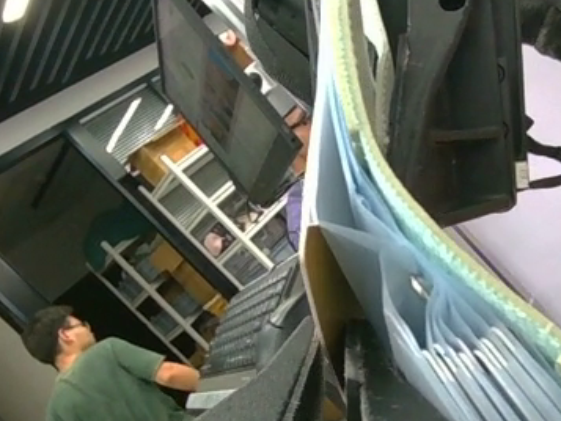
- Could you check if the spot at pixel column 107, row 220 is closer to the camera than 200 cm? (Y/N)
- N
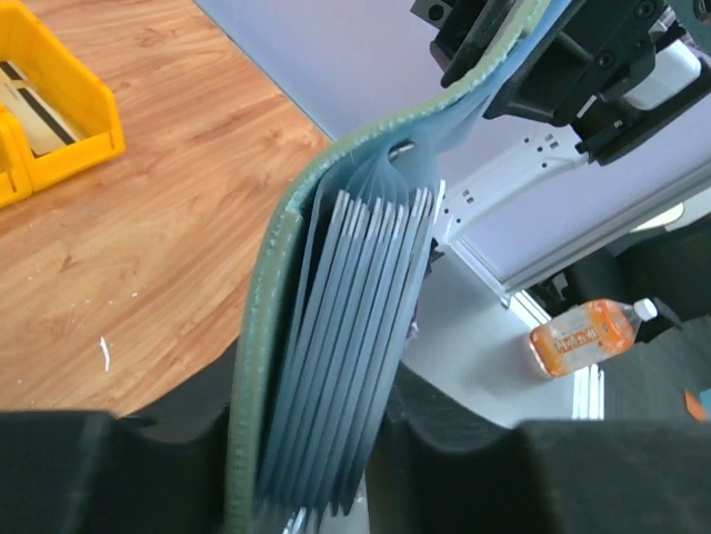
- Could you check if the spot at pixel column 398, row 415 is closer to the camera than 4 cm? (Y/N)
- N
